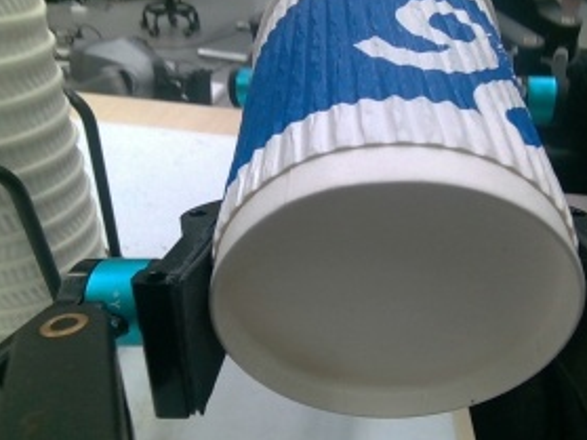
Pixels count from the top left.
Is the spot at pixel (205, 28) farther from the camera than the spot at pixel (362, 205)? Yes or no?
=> Yes
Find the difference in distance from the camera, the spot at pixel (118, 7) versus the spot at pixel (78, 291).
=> 3.21 m
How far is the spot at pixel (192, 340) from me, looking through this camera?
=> 0.08 m
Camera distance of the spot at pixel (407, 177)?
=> 0.06 m
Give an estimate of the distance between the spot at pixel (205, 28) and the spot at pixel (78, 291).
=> 3.38 m
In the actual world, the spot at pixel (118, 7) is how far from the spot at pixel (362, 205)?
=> 3.74 m
